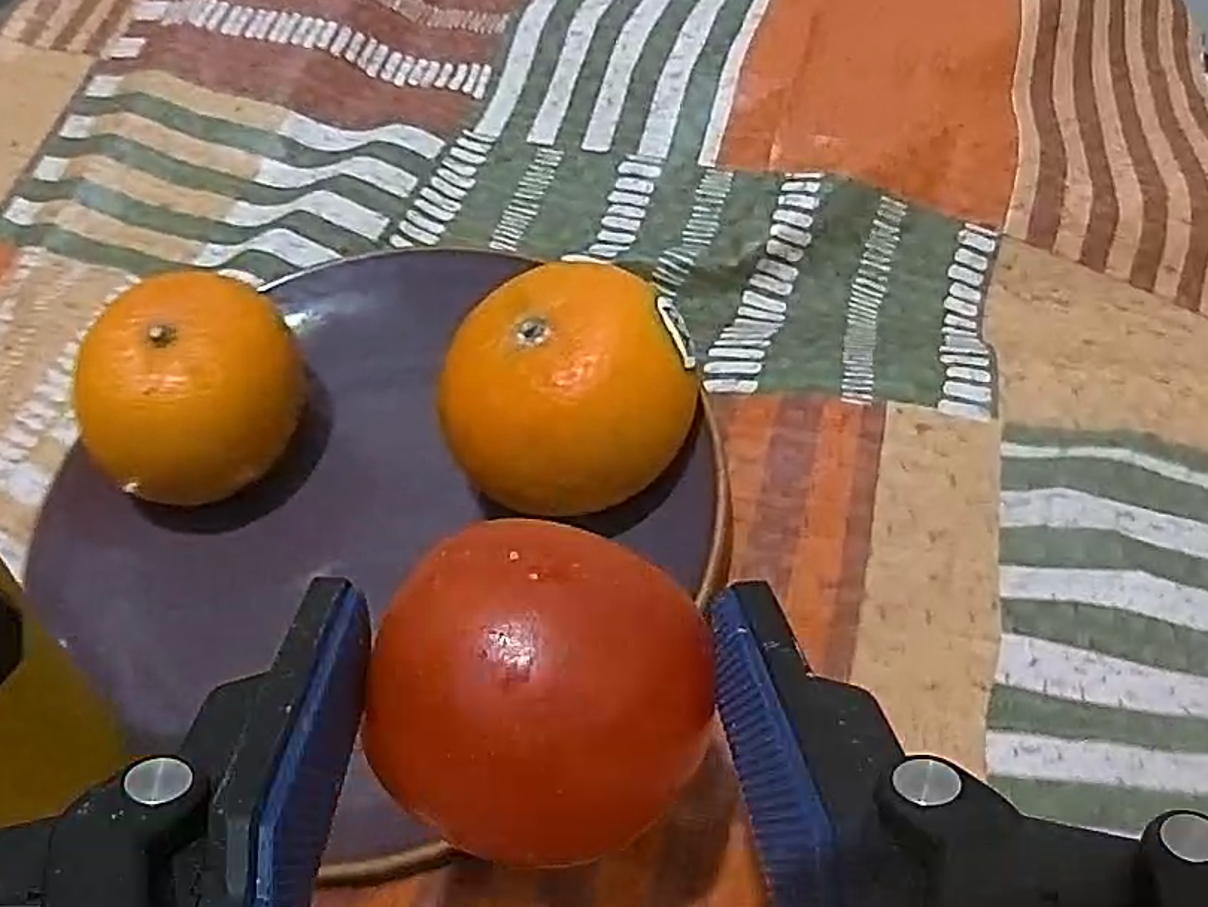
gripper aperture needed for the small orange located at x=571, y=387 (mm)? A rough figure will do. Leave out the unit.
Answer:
62
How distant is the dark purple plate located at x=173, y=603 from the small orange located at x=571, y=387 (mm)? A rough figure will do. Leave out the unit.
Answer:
125
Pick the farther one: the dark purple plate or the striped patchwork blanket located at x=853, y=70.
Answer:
striped patchwork blanket
